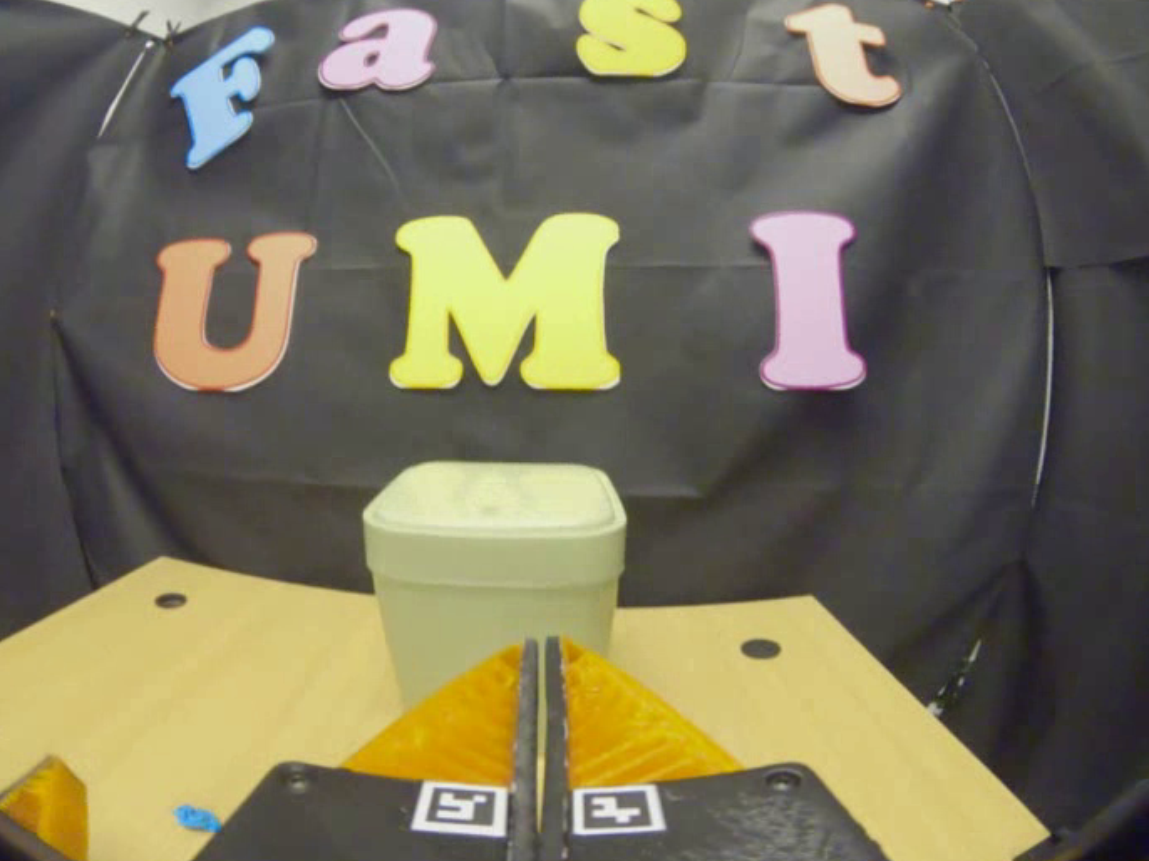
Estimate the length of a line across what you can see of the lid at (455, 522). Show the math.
Real size ≈ 19.0 cm
Edge pixels: (364, 520), (623, 527)
Size in pixels = sqrt((623 - 364)^2 + (527 - 520)^2) = 259 px
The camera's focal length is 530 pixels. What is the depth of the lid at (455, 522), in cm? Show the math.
Depth = focal length * real size / size in pixels = 530 * 19.0 / 259 = 38.9 cm
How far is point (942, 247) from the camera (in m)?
0.641
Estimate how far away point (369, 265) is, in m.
0.771
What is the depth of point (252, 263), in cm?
74.6
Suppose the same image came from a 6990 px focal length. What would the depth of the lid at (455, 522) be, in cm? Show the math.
Depth = focal length * real size / size in pixels = 6990 * 19.0 / 259 = 512.8 cm
